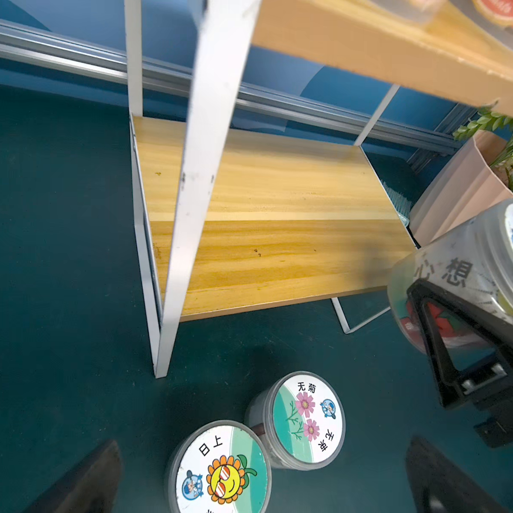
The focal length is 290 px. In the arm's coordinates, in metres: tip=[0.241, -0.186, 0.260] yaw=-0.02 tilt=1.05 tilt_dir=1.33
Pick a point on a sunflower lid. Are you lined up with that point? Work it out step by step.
Sunflower lid: at (222, 474)
Spot straight below the gripper: (191, 449)
Gap right in the picture ≈ 0.026 m
Gap up in the picture ≈ -0.016 m
Picture right, in the arm's axes = (cos(yaw), sin(yaw)) = (cos(-0.02), sin(-0.02)) = (1.000, -0.020)
Picture up, in the arm's axes = (-sin(yaw), cos(yaw)) = (0.020, 1.000)
Move = gap right × picture right + gap up × picture up = 0.026 × (1.000, -0.020) + (-0.016) × (0.020, 1.000) = (0.026, -0.017) m
New position = tip + move = (0.241, -0.186) + (0.026, -0.017) = (0.267, -0.203) m
Length of the move = √(0.026² + (-0.017)²) = 0.031 m
Lined up (within 0.02 m)? 0.031 ≥ 0.02, so no
